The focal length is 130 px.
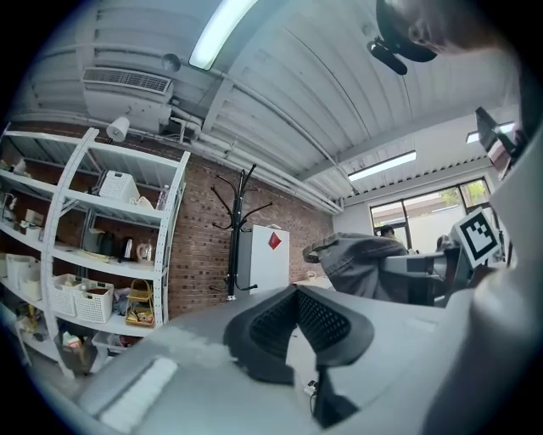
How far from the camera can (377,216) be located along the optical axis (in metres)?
2.981

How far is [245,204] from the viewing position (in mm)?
1939

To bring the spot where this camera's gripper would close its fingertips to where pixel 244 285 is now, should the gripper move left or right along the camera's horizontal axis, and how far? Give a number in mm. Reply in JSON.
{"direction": "left", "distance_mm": 300}

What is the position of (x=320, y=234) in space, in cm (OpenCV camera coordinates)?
(115.6, 34.0, 310.8)

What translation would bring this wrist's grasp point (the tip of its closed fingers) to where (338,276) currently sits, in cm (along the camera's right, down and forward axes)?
(9.7, 3.9, 7.9)

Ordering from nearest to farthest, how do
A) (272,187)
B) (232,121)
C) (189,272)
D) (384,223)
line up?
(189,272) → (232,121) → (272,187) → (384,223)

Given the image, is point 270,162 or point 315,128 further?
point 270,162

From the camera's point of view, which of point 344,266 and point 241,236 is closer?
point 344,266

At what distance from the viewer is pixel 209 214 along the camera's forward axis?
1562 mm

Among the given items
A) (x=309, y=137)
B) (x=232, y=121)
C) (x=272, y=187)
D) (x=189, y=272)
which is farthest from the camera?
(x=272, y=187)

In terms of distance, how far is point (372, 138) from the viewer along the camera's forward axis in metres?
1.452

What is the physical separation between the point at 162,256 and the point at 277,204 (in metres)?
1.944

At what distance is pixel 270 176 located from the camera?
2.028 metres

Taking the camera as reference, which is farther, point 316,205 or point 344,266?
point 316,205

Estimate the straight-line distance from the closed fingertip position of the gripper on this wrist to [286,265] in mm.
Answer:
1396

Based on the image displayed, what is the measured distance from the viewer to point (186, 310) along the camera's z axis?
1129 mm

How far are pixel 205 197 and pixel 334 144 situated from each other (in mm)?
2069

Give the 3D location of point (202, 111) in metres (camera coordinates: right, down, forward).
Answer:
(-0.932, -1.414, 1.234)

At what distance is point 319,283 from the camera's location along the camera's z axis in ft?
6.773

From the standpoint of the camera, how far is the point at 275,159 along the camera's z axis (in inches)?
85.65

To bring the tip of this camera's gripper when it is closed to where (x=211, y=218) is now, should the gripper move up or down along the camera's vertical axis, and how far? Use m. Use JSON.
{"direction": "up", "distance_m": 0.077}

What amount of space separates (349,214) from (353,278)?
3818 millimetres

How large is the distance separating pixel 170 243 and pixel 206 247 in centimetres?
43.7

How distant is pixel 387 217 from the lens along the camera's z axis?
2.770 m

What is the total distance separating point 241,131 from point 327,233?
122.36 inches

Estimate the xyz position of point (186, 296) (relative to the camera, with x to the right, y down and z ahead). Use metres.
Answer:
(-1.016, 0.873, 1.182)

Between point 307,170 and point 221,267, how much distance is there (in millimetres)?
2253
